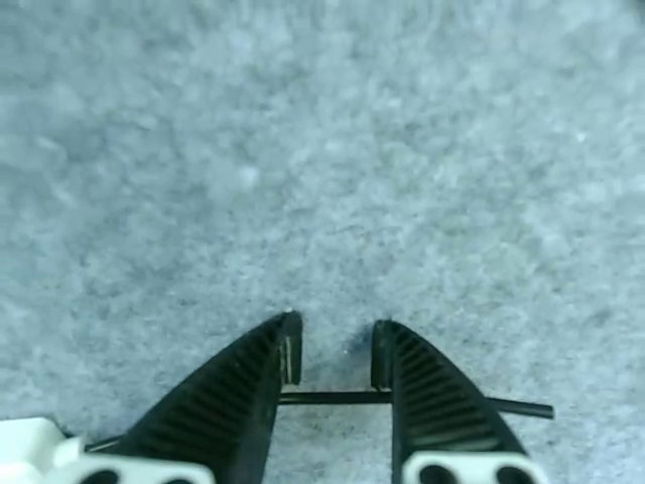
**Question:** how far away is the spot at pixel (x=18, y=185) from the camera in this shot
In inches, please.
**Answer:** 3.8 in

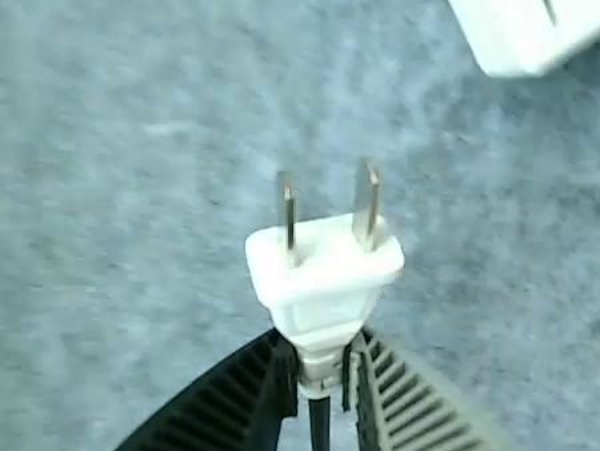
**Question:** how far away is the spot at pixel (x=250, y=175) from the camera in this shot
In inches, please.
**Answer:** 6.1 in

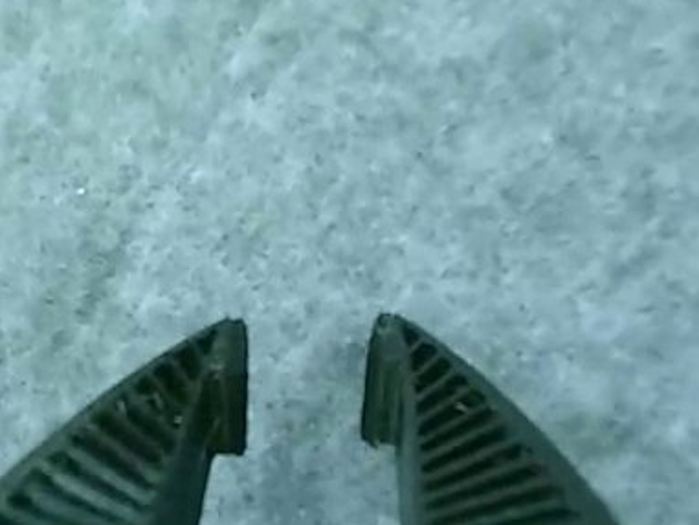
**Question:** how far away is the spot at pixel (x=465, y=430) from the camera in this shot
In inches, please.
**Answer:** 4.0 in

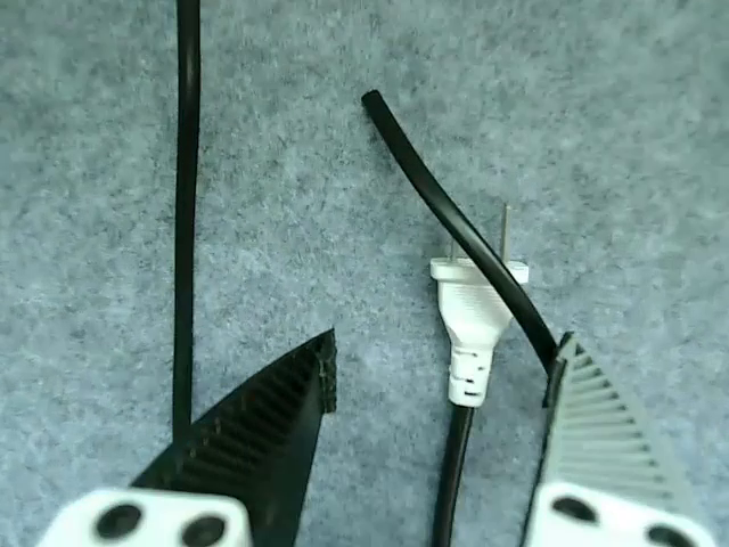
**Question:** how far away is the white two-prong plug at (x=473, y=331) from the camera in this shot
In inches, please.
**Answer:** 5.2 in

